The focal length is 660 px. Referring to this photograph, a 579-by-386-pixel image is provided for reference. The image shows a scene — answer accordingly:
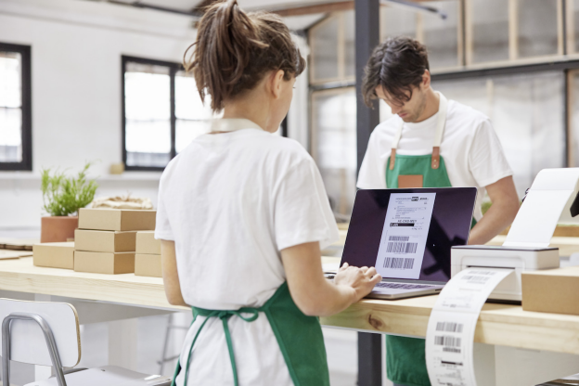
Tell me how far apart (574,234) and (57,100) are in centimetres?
557

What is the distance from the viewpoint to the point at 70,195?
8.61 ft

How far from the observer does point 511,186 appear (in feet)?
7.04

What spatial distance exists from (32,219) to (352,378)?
14.1 ft

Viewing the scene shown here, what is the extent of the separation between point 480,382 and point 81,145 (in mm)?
6957

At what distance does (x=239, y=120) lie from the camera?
1.21 metres

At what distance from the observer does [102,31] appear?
25.3 feet

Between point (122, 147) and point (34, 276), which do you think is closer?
point (34, 276)

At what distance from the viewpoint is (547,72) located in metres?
7.39

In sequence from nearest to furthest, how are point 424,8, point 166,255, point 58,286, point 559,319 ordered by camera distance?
point 559,319
point 166,255
point 58,286
point 424,8

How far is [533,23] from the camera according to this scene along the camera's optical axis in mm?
7543

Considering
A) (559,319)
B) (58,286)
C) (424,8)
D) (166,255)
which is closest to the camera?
(559,319)

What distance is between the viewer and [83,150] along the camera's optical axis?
24.8ft

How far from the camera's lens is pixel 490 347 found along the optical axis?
126 centimetres

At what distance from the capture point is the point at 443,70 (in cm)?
819

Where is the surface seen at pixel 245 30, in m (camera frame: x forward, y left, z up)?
(1.17, 0.08, 0.29)

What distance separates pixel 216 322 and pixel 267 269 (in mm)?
162

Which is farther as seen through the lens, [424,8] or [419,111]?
[424,8]

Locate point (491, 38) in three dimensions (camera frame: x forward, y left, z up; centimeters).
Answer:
(786, -241, 185)

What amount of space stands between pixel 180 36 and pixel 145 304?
7.29m

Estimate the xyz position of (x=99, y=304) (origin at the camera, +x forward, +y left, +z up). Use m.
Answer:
(2.30, 0.66, -0.39)

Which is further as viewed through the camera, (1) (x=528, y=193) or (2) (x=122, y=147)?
(2) (x=122, y=147)

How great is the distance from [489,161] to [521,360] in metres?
0.72
